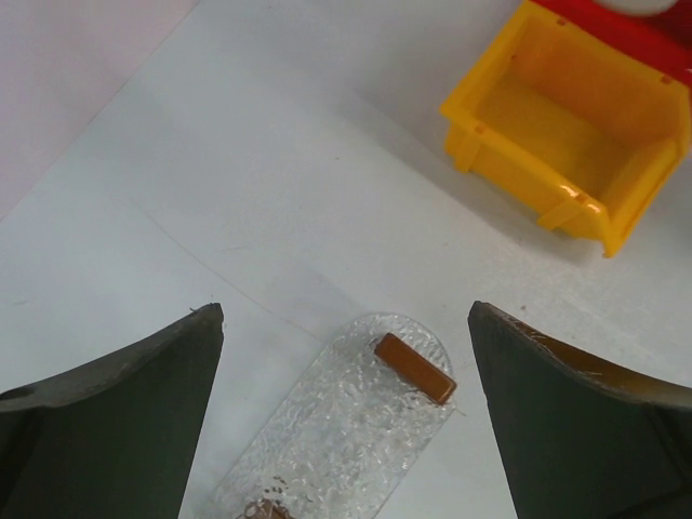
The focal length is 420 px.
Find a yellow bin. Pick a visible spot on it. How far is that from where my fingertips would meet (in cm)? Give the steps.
Where the fingertips would meet: pixel (344, 313), depth ≈ 14.9 cm
Yellow bin: pixel (573, 130), depth ≈ 38.9 cm
Forward = object depth - fingertip depth = 38.9 - 14.9 = 24.0 cm
Right of the fingertips ≈ 21.0 cm
Down from the fingertips ≈ -14.1 cm
Straight-line distance = sqrt(forward^2 + right^2 + down^2) = sqrt(24.0^2 + 21.0^2 + (-14.1)^2) = 34.9 cm
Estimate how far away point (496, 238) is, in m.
0.38
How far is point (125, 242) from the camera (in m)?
0.41
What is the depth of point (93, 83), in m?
0.41
